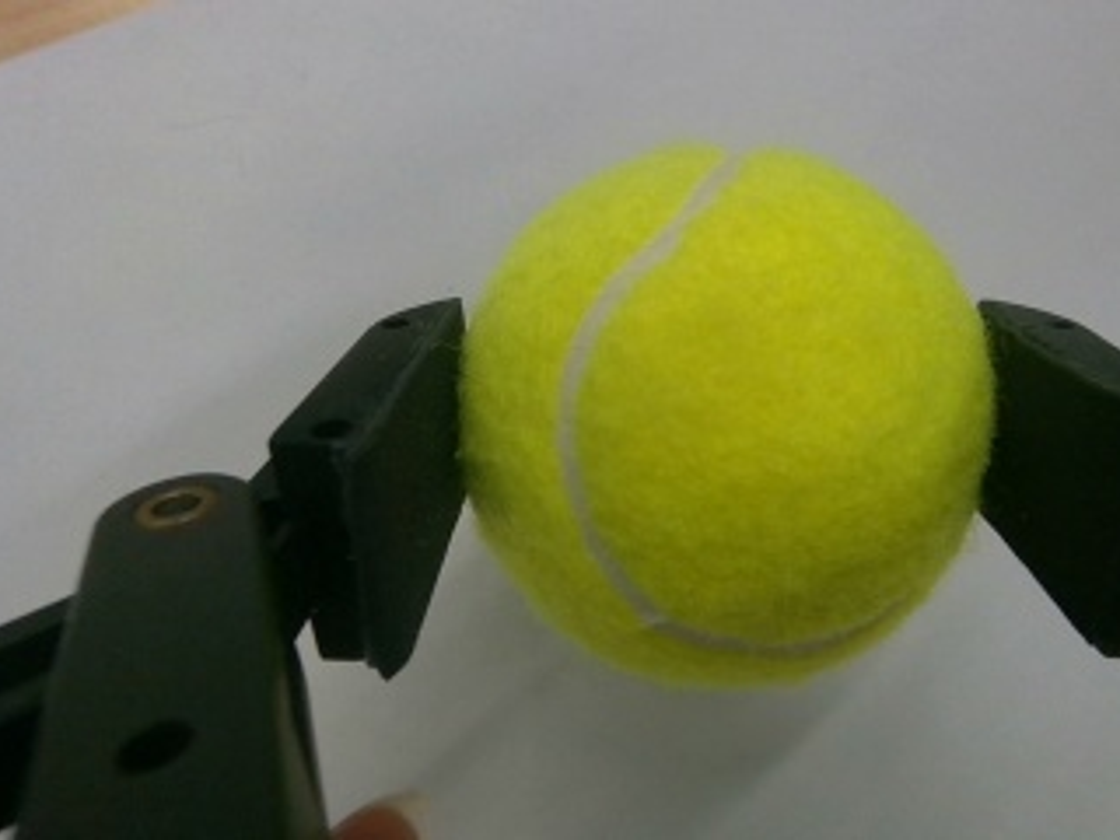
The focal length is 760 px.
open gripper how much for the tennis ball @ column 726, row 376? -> approx. 7cm
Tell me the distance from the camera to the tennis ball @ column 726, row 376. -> approx. 8cm
